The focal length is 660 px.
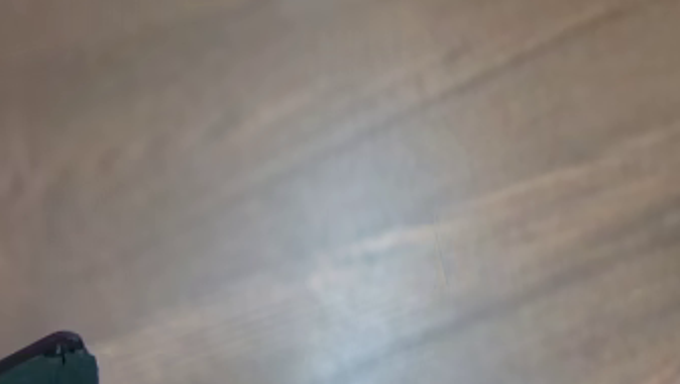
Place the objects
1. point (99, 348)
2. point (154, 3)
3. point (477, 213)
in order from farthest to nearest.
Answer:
point (154, 3) > point (477, 213) > point (99, 348)

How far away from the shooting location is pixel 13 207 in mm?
457

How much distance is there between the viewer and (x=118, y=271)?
17.67 inches

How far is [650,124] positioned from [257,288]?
335 millimetres

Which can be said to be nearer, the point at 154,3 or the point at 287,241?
the point at 287,241

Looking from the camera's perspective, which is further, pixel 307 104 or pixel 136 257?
pixel 307 104

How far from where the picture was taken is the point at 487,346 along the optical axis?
44.7 centimetres

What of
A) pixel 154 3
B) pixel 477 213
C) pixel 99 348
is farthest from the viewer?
pixel 154 3

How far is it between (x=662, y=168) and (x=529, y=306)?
0.164 metres

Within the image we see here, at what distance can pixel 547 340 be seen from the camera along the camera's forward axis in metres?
0.451

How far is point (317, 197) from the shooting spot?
472 millimetres

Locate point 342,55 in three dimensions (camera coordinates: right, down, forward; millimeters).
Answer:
(2, -106, 509)

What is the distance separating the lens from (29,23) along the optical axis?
0.500m

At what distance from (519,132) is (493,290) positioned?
12.6 centimetres

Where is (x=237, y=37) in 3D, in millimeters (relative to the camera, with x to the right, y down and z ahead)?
(-77, -118, 507)

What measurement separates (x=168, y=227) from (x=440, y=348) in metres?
0.199

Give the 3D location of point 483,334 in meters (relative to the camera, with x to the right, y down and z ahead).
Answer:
(0.099, 0.097, 0.449)

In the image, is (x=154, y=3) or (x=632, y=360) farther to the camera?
(x=154, y=3)

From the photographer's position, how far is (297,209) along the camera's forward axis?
18.45 inches

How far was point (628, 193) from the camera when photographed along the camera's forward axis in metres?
0.489

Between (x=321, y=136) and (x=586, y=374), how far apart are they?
25.2 centimetres

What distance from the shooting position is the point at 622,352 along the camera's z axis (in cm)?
45.1

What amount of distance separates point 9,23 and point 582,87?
0.437 metres
